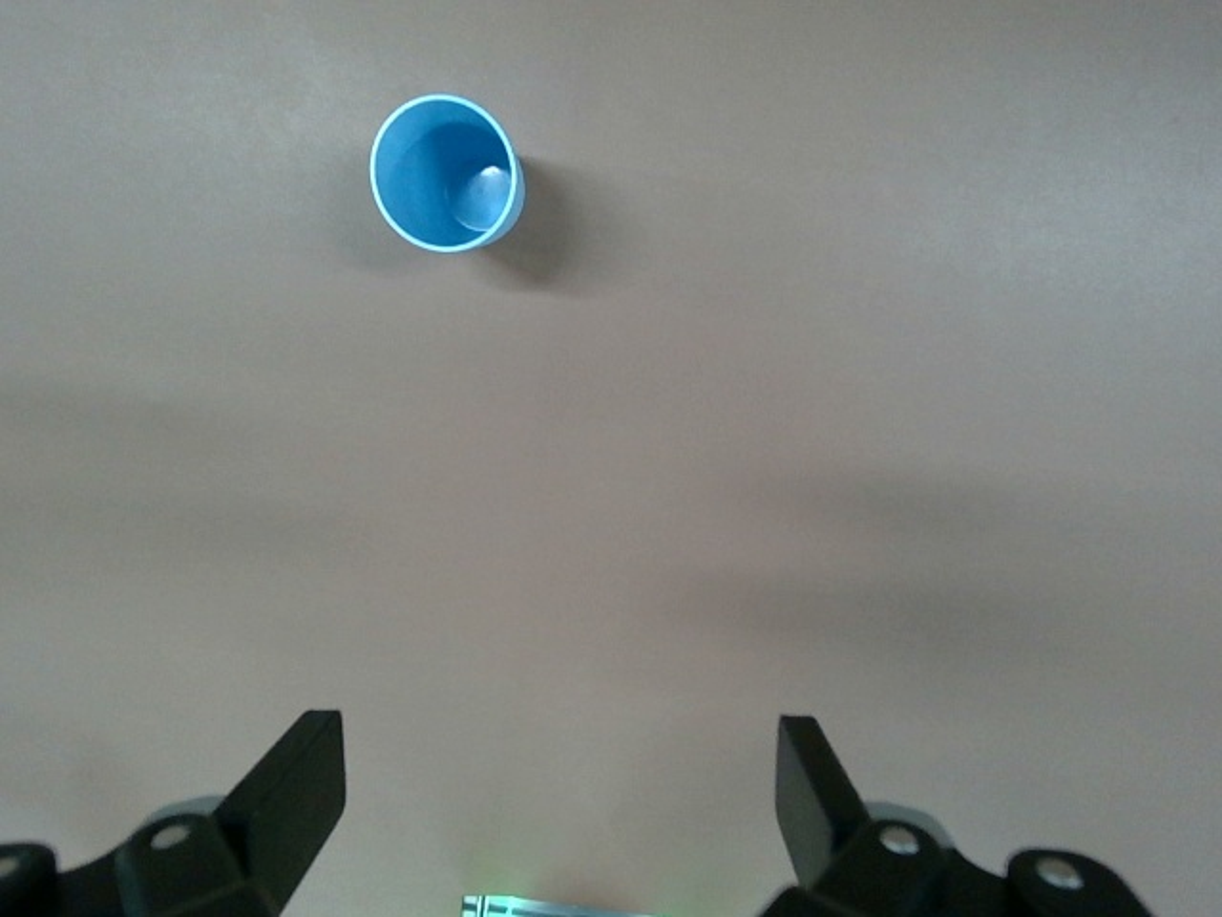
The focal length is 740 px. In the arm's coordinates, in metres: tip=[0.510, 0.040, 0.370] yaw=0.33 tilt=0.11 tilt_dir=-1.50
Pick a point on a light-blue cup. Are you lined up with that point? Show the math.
Light-blue cup: pixel (447, 180)
Going straight down, the gripper lands at: (609, 430)
Gap right in the picture ≈ -0.104 m
Gap up in the picture ≈ 0.169 m
Picture right, in the arm's axes = (cos(yaw), sin(yaw)) = (cos(0.33), sin(0.33)) = (0.946, 0.324)
Picture up, in the arm's axes = (-sin(yaw), cos(yaw)) = (-0.324, 0.946)
Move = gap right × picture right + gap up × picture up = -0.104 × (0.946, 0.324) + 0.169 × (-0.324, 0.946) = (-0.153, 0.126) m
Target = tip + move = (0.510, 0.040) + (-0.153, 0.126) = (0.357, 0.166) m
Distance to move = √((-0.153)² + 0.126²) = 0.198 m
Lined up (within 0.02 m)? 0.198 ≥ 0.02, so no
